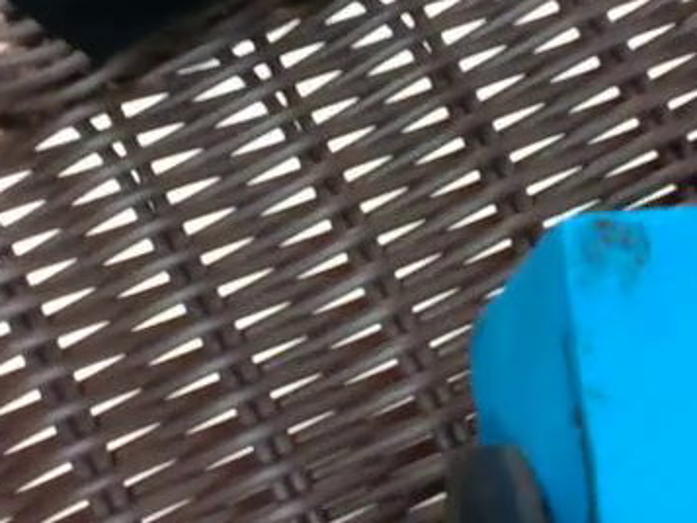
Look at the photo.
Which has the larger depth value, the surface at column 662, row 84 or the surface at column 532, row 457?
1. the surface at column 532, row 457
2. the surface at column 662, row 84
2.
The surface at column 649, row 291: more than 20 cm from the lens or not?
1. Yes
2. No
2.
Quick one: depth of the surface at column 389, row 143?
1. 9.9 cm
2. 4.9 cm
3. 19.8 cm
3.
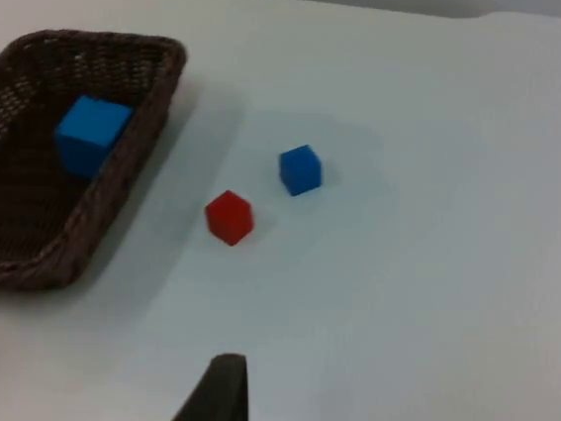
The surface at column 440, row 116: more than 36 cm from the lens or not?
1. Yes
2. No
1.
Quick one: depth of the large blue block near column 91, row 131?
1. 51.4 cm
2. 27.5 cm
1.
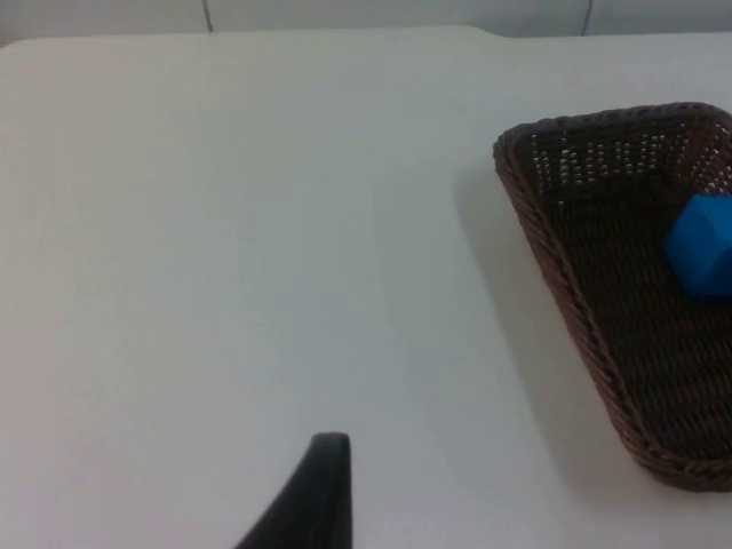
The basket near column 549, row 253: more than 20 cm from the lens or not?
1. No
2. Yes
2.
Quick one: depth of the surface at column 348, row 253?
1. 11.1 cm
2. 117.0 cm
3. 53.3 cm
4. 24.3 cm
3.
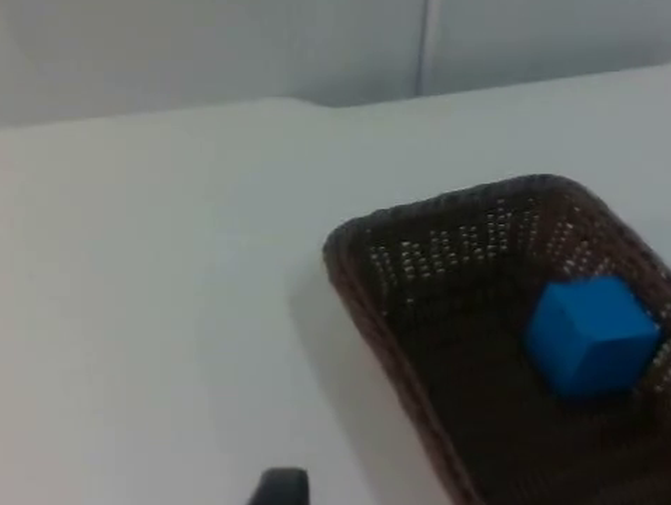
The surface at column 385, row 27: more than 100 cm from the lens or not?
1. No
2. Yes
1.
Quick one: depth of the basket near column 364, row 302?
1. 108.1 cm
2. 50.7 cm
2.
